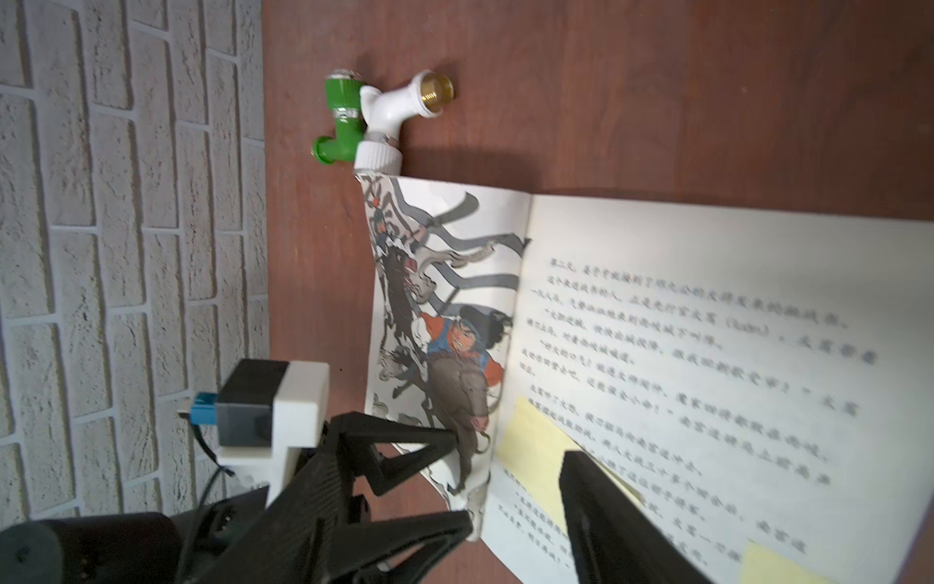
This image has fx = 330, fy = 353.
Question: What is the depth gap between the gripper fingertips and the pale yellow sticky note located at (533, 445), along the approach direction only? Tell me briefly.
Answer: About 8.2 cm along the axis.

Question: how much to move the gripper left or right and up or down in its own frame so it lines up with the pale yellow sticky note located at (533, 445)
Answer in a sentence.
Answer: Move 4.9 cm to the right and 8.8 cm down.

